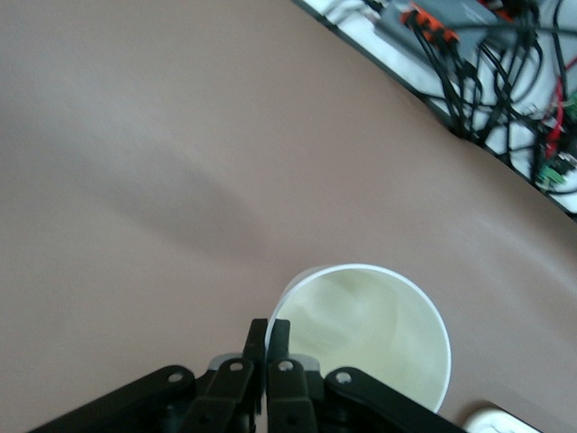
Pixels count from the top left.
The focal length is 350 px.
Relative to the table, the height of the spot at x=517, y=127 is 0 mm.
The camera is 345 mm above the table.
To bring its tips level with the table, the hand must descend 184 mm.
